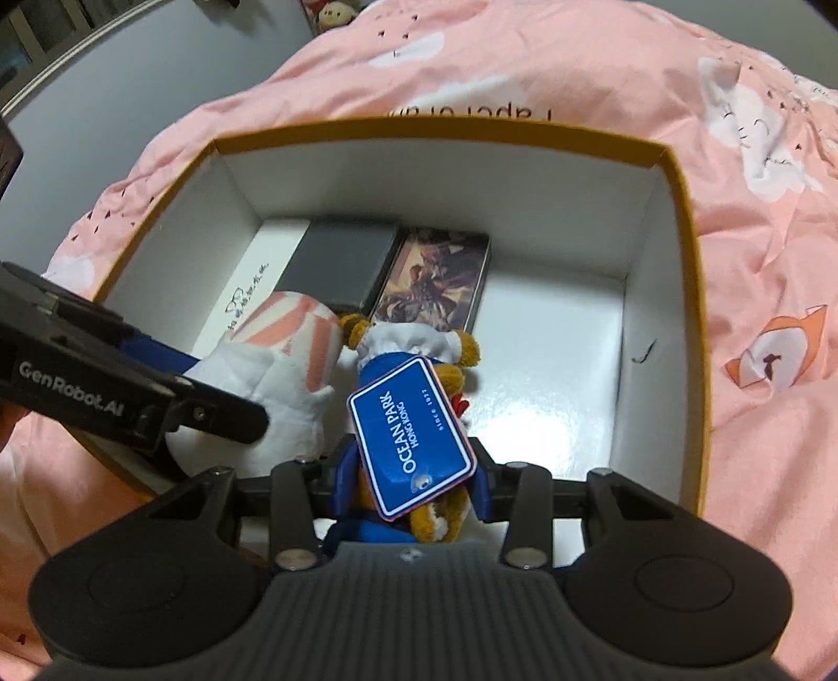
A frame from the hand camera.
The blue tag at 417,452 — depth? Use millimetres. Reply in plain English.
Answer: The blue tag at 417,452 is at a depth of 124 millimetres.
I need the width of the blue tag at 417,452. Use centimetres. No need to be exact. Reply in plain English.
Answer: In reality, the blue tag at 417,452 is 3 centimetres wide.
